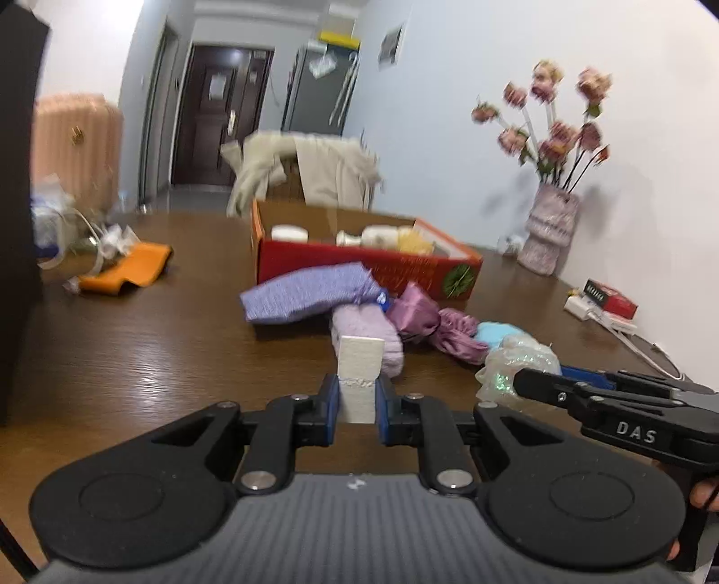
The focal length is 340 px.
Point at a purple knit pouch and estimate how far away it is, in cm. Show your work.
Pixel: (310, 292)
Endpoints: (242, 305), (377, 282)
Apparent size = √((377 - 242)² + (305 - 282)²) = 137 px
Physical size ≈ 14.0 cm
Distance = focal length · physical size / apparent size = 340 · 14.0 / 137 = 34.7 cm
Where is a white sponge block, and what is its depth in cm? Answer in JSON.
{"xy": [360, 369], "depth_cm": 14.8}
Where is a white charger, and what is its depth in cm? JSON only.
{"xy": [584, 308], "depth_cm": 56.0}
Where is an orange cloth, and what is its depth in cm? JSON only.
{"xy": [130, 270], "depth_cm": 35.7}
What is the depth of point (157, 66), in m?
2.43
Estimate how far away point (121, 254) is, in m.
0.40
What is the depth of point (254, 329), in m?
0.33
